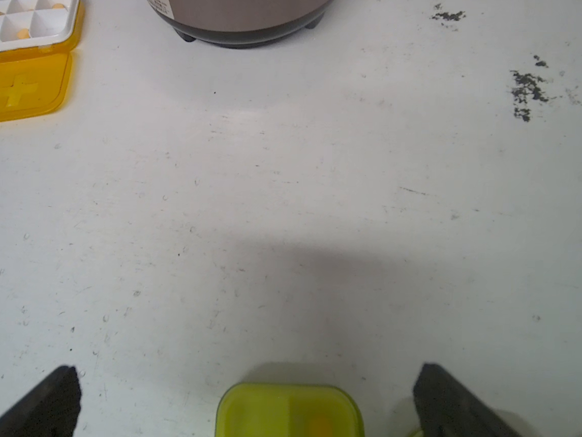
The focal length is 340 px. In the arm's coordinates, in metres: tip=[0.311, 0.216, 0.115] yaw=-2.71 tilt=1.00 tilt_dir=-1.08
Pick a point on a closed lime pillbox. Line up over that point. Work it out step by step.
Closed lime pillbox: at (288, 435)
Where the gripper would land: (267, 392)
Offset right in the picture ≈ 0.009 m
Offset up in the picture ≈ -0.016 m
Picture right, in the arm's axes = (cos(yaw), sin(yaw)) = (cos(-2.71), sin(-2.71)) = (-0.908, -0.418)
Picture up, in the arm's axes = (-sin(yaw), cos(yaw)) = (0.418, -0.908)
Move = offset right × picture right + offset up × picture up = 0.009 × (-0.908, -0.418) + (-0.016) × (0.418, -0.908) = (-0.015, 0.011) m
New position = tip + move = (0.311, 0.216) + (-0.015, 0.011) = (0.296, 0.227) m
Distance to move = √((-0.015)² + 0.011²) = 0.019 m
Lined up to begin with (within 0.02 m)? 0.019 < 0.02, so yes
